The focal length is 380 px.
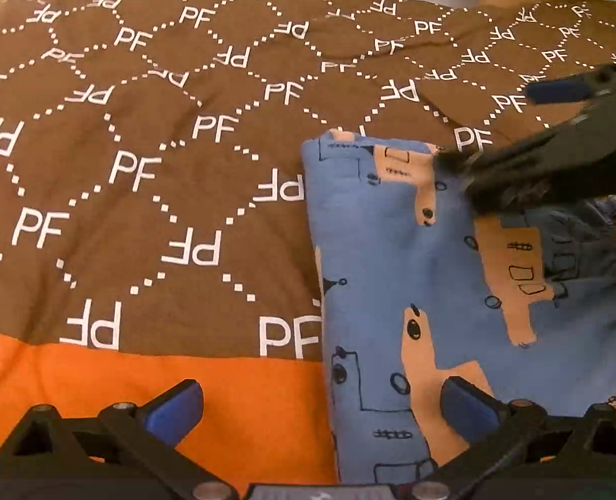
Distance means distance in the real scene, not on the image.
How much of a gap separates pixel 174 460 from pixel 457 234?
0.176 m

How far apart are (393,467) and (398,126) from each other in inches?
9.32

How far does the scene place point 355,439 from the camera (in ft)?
0.437

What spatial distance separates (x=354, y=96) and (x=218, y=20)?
0.544ft

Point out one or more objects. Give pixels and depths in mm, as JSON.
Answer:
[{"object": "brown blanket", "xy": [116, 170], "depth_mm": 212}, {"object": "folded blue pants", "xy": [459, 286], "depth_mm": 176}]

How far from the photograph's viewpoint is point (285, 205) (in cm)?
22.9

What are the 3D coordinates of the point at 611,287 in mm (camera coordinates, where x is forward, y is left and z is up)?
(160, -171, -15)

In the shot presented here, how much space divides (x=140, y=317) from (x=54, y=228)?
0.079 m

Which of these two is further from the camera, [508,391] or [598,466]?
[508,391]

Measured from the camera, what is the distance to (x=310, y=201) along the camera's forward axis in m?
0.203

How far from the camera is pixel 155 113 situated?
9.51 inches

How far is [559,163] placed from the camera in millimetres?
127

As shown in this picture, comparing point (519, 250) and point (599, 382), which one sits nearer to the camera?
point (599, 382)

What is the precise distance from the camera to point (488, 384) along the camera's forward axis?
146mm

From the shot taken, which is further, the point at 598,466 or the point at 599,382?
the point at 599,382

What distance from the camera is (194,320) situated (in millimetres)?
177

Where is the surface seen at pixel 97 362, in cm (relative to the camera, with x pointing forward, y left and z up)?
(15.3, 10.1, -5.1)

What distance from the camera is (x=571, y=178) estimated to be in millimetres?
123
